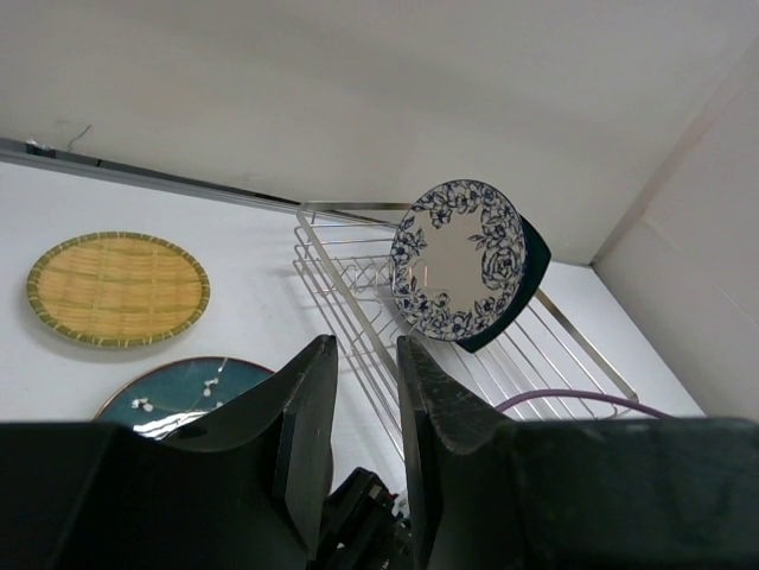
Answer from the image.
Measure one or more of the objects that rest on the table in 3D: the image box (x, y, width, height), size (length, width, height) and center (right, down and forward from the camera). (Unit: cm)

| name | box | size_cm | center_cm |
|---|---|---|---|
| woven bamboo tray | [26, 232, 184, 116] | [17.4, 16.6, 1.6] | [-29.2, 0.4, 52.9] |

